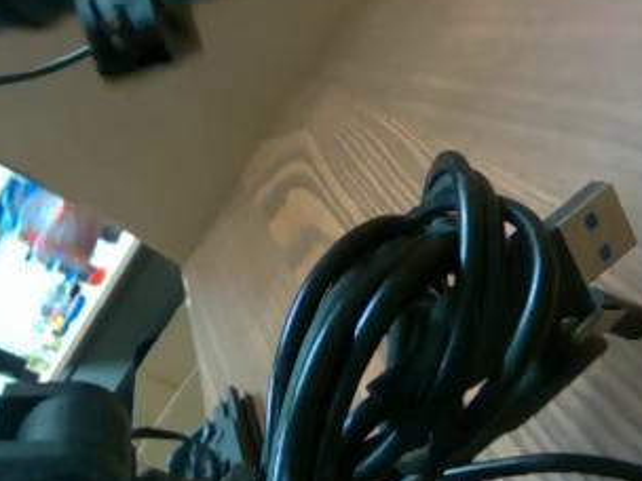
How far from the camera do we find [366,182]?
1.774 feet

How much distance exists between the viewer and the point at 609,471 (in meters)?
0.243

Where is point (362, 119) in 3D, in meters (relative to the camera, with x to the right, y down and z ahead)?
(0.036, -0.108, 0.617)

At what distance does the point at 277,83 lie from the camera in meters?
0.840

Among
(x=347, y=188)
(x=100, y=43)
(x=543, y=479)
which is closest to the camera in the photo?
(x=100, y=43)

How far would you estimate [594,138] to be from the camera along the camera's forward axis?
1.112ft

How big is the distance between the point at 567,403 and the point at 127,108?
0.667 meters

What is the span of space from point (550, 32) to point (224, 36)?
1.565ft

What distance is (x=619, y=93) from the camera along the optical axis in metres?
0.340

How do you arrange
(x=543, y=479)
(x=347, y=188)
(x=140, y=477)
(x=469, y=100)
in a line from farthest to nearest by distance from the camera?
(x=347, y=188) → (x=469, y=100) → (x=140, y=477) → (x=543, y=479)

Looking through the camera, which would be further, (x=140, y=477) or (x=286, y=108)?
(x=286, y=108)

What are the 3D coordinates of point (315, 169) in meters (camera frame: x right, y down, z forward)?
(-0.006, -0.067, 0.649)

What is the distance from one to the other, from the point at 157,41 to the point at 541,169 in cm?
22.3

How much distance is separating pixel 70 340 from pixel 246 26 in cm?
107.8

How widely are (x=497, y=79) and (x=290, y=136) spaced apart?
363mm

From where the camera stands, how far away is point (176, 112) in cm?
82.6

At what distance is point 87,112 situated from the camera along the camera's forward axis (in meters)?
0.804

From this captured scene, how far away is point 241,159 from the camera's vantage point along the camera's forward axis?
2.837 ft

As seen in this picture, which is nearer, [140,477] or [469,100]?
[140,477]

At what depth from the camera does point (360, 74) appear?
67.5 centimetres

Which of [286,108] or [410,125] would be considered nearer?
[410,125]

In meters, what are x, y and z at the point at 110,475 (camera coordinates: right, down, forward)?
(-0.097, 0.108, 0.309)

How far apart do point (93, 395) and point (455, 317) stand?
0.940 ft
